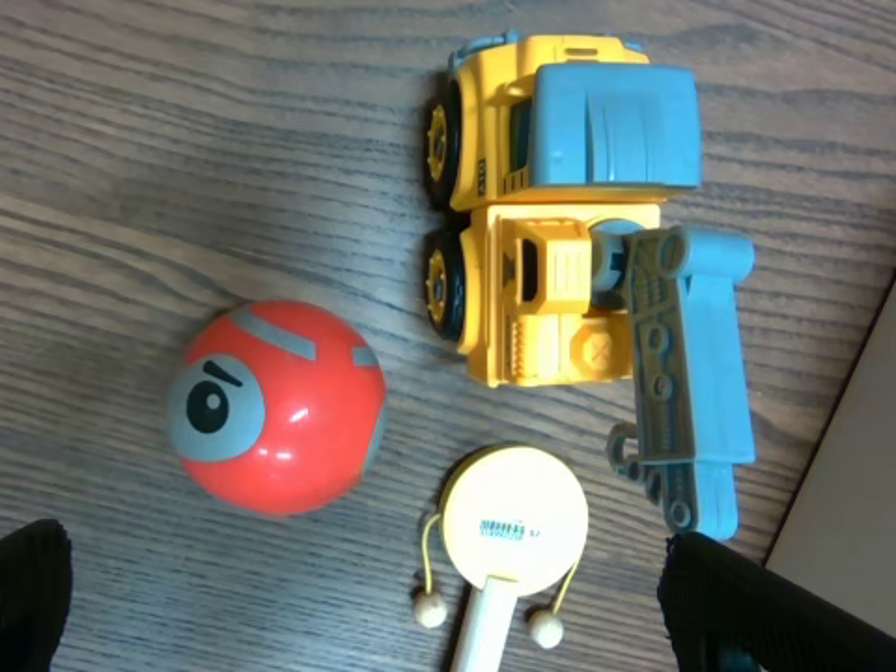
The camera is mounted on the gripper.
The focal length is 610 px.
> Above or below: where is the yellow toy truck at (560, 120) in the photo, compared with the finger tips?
above
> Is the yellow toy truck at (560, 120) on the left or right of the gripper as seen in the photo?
right
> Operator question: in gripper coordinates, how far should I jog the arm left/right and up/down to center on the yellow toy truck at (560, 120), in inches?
right: 1.7 in and up: 2.2 in
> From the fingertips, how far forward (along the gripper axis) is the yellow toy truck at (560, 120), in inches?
~2.7 in
